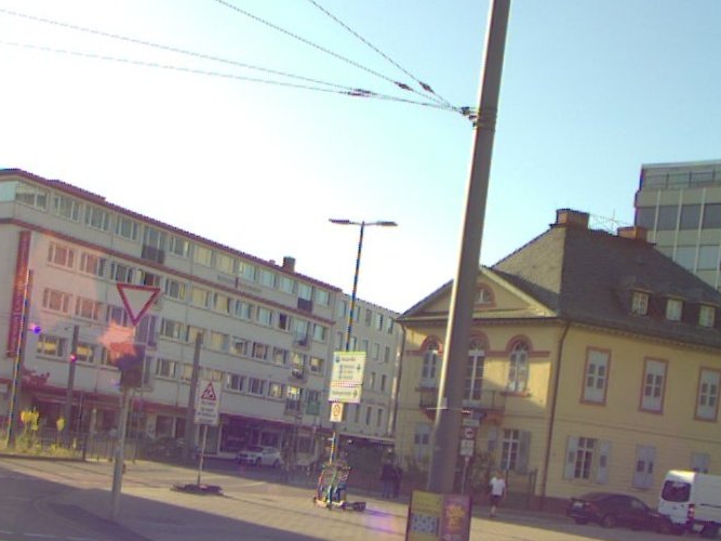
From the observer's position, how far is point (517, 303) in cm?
5448

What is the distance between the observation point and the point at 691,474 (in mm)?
55824

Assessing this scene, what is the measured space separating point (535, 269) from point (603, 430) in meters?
9.06

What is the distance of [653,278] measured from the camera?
60.3 metres

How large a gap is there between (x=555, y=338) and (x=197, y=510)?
1228 inches

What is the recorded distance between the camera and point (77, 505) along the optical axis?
837 inches

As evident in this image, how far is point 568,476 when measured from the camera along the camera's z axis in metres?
52.2

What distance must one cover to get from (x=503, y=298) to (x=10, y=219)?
3007 cm

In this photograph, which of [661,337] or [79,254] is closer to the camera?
[661,337]

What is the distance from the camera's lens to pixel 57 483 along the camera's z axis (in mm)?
27636

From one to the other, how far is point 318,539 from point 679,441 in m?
38.0

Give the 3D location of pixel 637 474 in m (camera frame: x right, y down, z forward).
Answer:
(13.41, 9.73, 54.19)

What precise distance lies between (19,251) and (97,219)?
810cm

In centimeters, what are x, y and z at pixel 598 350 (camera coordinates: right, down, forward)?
(1125, 381, 5369)

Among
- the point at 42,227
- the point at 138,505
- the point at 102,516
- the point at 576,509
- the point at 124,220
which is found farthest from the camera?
the point at 124,220

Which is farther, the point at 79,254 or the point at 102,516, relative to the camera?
the point at 79,254

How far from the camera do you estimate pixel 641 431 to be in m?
54.5

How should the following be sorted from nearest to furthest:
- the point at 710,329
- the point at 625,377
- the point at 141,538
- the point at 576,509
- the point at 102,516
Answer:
the point at 141,538
the point at 102,516
the point at 576,509
the point at 625,377
the point at 710,329

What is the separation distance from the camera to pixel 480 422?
54326 millimetres

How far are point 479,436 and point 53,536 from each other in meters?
41.1

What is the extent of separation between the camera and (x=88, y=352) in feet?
230

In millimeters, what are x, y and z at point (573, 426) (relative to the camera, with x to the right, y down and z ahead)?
(10057, 7262, 52695)

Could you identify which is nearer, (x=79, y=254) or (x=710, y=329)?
(x=710, y=329)
